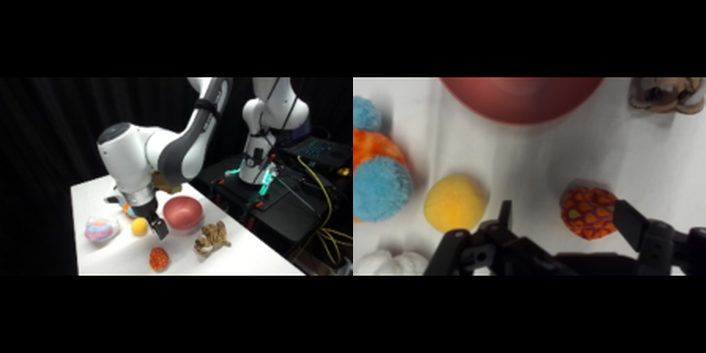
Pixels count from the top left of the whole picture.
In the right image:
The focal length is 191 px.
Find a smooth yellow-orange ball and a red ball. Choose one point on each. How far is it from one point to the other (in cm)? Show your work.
Smooth yellow-orange ball: at (456, 202), depth ≈ 19.3 cm
Red ball: at (588, 212), depth ≈ 20.6 cm
Difference across the image ≈ 13.9 cm
Depth difference = 20.6 - 19.3 = 1.3 cm
Distance = sqrt(difference across the image^2 + depth difference^2) = sqrt(13.9^2 + 1.3^2) = 14.0 cm
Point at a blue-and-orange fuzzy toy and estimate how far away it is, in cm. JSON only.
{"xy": [380, 177], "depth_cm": 17.8}
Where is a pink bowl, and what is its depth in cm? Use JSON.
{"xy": [520, 96], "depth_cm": 22.6}
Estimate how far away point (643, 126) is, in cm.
23.8
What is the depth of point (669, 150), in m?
0.244
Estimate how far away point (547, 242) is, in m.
0.265
